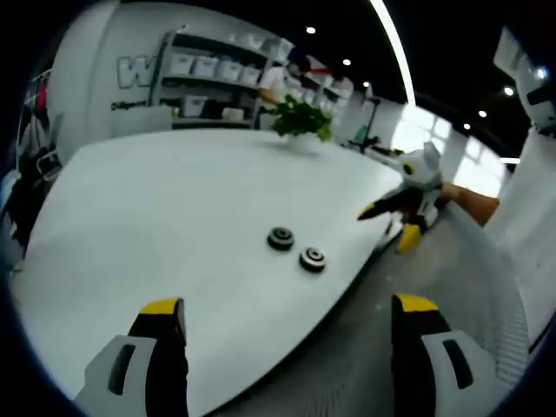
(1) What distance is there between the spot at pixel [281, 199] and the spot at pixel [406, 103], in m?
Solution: 5.40
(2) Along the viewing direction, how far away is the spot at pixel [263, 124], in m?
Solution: 1.49
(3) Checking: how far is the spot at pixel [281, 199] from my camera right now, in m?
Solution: 0.45
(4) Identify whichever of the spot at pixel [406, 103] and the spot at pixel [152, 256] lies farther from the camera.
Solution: spot at pixel [406, 103]
